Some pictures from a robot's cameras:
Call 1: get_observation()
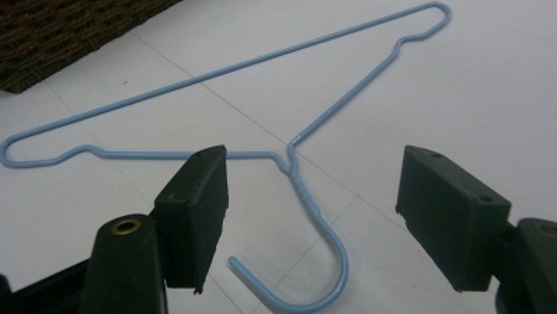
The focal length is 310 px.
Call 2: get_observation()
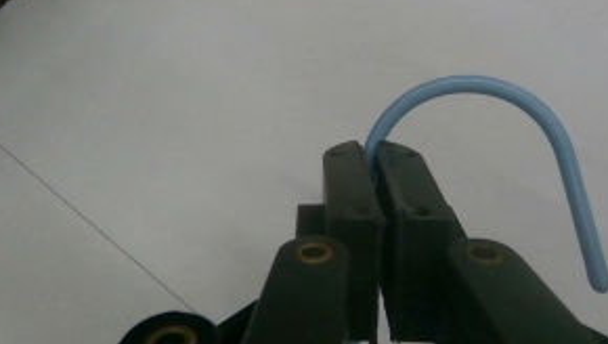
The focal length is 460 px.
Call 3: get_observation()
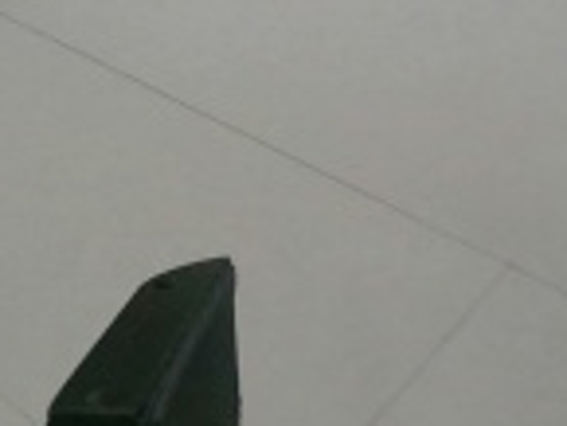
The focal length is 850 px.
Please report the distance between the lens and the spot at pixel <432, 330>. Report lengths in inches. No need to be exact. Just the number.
7

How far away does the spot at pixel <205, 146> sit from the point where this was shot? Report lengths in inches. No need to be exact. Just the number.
9

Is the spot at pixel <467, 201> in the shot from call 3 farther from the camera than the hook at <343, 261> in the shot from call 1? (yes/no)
yes

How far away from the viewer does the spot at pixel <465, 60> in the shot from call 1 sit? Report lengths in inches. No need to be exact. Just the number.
9

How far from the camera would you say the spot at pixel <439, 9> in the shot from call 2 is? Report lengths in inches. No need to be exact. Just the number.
9

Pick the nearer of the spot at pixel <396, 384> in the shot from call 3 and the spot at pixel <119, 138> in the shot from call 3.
spot at pixel <396, 384> in the shot from call 3

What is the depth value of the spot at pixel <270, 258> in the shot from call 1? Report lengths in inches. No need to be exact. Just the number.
7

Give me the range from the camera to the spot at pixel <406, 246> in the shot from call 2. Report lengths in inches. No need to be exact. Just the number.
3

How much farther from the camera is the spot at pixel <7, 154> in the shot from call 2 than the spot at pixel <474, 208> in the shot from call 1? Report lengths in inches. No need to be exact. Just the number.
5

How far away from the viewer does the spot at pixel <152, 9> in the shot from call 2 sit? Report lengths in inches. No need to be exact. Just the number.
9

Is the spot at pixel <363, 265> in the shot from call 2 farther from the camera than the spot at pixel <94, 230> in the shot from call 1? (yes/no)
no

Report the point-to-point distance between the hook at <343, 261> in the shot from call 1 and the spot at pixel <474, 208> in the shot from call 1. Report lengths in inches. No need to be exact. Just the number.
4

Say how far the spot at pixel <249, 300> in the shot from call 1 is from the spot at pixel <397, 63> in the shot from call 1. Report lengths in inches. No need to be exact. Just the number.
8

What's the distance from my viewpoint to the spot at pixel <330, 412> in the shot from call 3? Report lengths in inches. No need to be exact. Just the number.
7

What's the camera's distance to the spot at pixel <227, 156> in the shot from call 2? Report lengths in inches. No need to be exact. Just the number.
8

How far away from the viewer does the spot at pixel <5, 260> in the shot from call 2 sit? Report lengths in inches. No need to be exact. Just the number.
7

